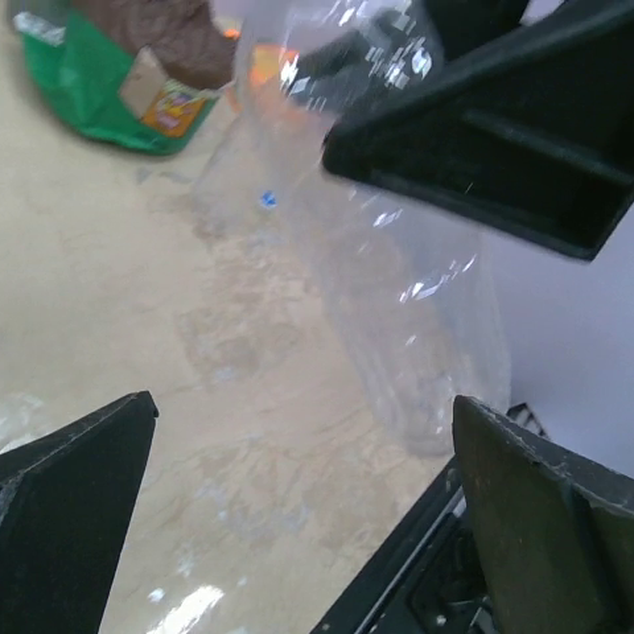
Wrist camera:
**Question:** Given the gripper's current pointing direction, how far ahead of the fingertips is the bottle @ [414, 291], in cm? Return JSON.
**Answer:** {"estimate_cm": 3.5}

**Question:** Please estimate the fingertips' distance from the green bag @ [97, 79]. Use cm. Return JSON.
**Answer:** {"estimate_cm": 44.8}

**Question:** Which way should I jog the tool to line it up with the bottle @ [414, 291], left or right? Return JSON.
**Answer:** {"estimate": "right"}

